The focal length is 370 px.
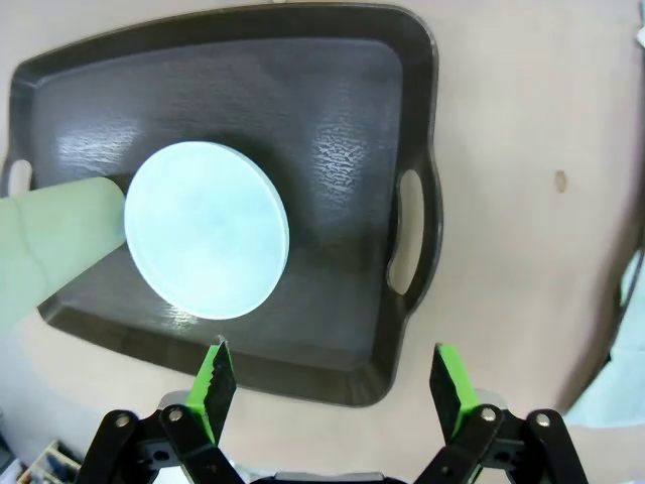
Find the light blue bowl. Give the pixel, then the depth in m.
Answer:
(208, 230), 0.215 m

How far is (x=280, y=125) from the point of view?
0.238 meters

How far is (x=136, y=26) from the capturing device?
20.7 cm

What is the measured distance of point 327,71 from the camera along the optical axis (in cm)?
22.1

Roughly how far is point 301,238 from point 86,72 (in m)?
0.247

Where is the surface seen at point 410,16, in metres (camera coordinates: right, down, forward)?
(0.050, -0.135, 0.177)

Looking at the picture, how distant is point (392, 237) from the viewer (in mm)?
248

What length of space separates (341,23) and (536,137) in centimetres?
14.8

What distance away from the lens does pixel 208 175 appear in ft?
0.664

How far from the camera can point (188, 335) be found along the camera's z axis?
31.3cm

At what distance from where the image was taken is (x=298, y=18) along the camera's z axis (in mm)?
198

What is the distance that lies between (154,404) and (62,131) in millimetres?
313

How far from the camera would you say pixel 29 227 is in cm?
17.1

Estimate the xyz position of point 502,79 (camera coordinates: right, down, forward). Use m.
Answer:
(0.117, -0.112, 0.202)

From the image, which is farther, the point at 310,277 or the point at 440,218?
the point at 310,277

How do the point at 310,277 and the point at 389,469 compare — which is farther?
the point at 389,469

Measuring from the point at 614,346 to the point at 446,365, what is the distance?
0.706 feet
